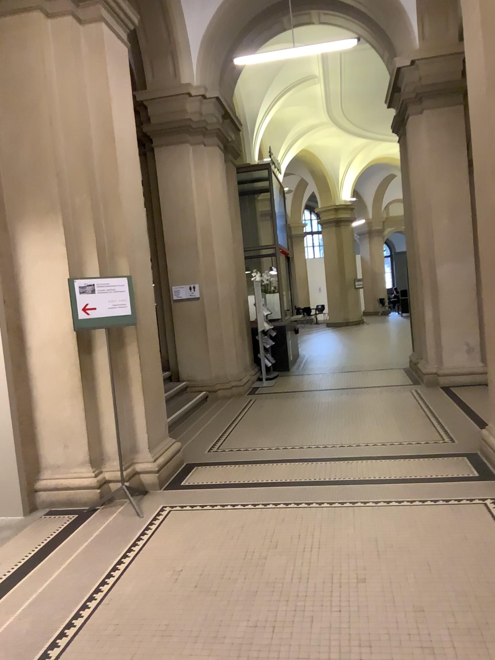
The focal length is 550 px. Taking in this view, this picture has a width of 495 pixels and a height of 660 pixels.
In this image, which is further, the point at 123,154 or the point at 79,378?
the point at 123,154

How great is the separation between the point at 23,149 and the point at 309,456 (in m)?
3.52

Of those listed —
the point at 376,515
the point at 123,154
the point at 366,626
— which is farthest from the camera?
the point at 123,154

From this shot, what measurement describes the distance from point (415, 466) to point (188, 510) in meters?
1.87

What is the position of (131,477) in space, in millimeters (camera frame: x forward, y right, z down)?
(4613, -984, 1252)

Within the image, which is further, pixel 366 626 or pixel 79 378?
pixel 79 378

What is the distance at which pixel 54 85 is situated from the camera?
4.36 metres

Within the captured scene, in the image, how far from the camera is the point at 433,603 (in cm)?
262

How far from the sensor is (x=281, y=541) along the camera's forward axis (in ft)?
11.2

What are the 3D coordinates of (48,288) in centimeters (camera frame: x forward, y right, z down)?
(438, -159, -31)

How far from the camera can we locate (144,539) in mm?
3607

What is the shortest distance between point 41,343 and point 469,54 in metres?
3.99

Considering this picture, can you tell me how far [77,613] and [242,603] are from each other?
86 centimetres

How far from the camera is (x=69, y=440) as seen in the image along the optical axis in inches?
177

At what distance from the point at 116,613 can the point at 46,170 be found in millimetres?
3259

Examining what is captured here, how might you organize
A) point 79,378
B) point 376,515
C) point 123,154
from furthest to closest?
point 123,154
point 79,378
point 376,515

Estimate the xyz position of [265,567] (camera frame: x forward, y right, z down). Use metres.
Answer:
(3.11, 0.10, 1.35)

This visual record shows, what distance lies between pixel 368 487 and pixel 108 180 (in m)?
3.28

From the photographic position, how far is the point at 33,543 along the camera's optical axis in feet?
12.2

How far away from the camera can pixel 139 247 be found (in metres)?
4.85

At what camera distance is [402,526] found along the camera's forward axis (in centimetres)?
346

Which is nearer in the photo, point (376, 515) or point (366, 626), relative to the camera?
point (366, 626)

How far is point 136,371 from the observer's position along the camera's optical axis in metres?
4.62
